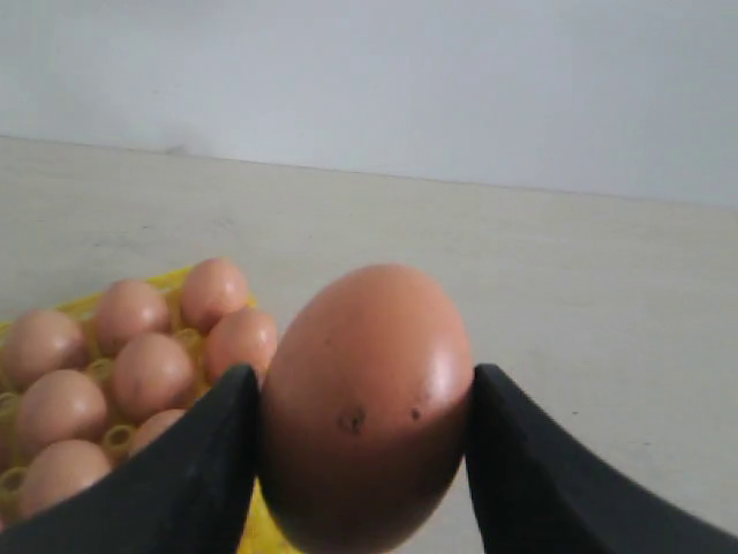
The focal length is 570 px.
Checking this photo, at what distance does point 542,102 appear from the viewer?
53.1 centimetres

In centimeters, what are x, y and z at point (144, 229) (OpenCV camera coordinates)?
(-19.4, -2.1, 49.9)

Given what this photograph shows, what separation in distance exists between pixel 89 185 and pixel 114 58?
0.121 m

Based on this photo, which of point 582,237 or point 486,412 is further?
point 582,237

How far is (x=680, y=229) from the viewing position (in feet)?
1.877

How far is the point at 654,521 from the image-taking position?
0.067 m

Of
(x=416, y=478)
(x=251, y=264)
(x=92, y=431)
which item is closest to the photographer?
(x=416, y=478)

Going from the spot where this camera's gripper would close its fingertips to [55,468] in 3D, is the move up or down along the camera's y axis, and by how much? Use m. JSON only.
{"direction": "down", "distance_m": 0.064}

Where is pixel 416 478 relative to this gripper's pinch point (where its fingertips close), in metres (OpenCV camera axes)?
(0.009, 0.007, -0.022)

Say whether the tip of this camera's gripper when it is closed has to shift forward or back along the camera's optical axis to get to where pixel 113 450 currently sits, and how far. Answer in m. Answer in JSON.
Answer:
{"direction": "forward", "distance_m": 0.169}

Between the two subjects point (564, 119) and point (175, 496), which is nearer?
point (175, 496)

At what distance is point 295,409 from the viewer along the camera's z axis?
0.329 feet

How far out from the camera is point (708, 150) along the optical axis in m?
0.550

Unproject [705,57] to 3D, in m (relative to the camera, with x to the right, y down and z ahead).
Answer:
(0.291, -0.168, 0.493)

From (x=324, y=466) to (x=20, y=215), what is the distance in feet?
1.645

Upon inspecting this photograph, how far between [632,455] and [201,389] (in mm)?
273

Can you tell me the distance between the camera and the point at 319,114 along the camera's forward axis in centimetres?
55.7

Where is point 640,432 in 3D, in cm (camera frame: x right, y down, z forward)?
(18.2, 11.9, 38.1)

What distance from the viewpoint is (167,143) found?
593 mm

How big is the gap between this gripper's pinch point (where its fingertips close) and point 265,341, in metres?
0.217

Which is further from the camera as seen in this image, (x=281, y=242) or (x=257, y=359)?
(x=281, y=242)

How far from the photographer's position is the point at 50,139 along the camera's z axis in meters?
0.600

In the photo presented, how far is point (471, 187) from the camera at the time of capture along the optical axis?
1.969 feet

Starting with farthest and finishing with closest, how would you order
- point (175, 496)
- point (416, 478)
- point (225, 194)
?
point (225, 194)
point (416, 478)
point (175, 496)

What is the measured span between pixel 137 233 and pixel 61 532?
462 millimetres

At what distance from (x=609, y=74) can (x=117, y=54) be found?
45.0 cm

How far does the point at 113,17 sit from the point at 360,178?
269 millimetres
